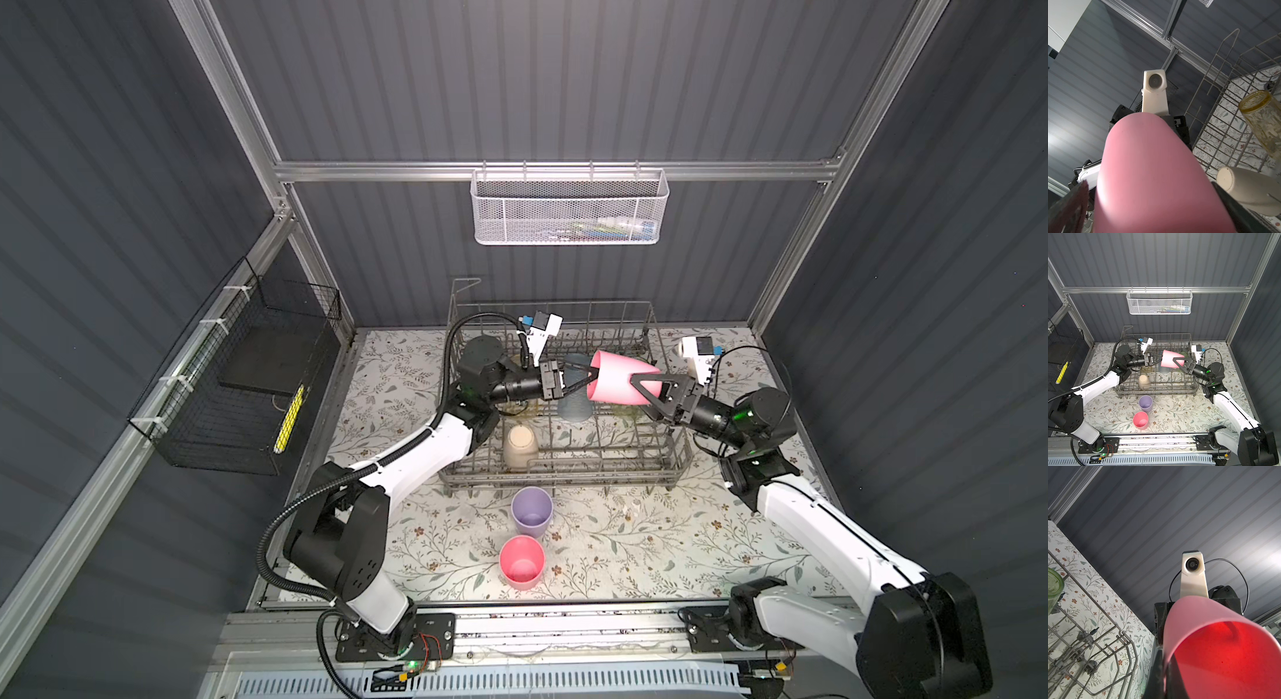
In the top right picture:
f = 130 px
Is the fingertip distance to the amber cup at [1274, 129] shorter than 560 mm?
Answer: yes
